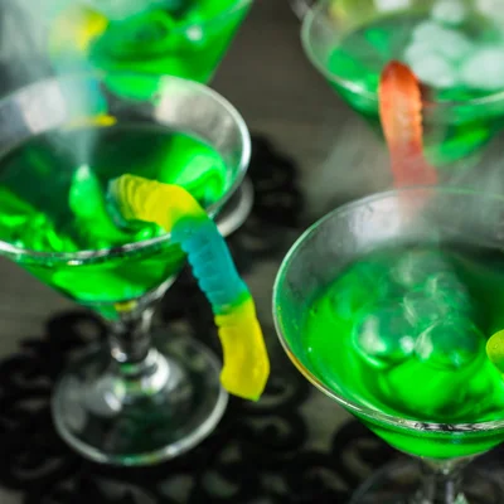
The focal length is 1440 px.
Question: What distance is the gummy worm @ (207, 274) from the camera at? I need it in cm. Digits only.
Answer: 42.9

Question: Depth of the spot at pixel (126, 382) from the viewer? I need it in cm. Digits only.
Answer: 55.7

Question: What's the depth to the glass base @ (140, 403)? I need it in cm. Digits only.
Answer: 55.1

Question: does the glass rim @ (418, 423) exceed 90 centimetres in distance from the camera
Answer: no

